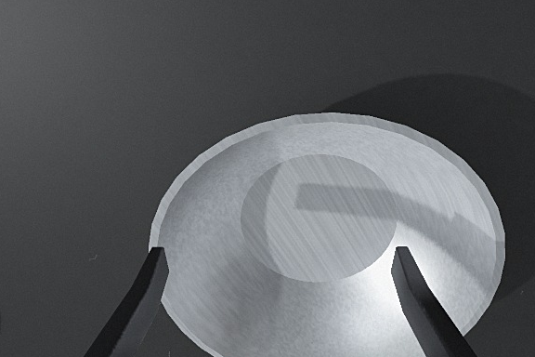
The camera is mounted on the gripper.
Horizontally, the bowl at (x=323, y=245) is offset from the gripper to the right.
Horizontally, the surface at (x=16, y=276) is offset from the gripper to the left.
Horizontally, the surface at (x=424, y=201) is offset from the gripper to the right.
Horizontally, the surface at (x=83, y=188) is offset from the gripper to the left.
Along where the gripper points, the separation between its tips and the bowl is 3.6 cm.
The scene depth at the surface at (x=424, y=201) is 15.8 cm.
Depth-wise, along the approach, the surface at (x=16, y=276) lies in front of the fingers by 4.3 cm.
